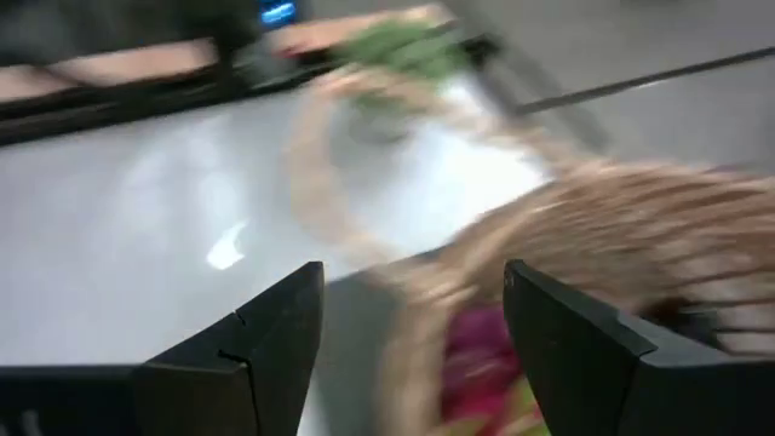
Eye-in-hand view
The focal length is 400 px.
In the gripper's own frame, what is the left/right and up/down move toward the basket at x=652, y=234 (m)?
Right 0.159 m and down 0.043 m.
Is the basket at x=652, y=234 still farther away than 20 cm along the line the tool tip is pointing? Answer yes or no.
No.
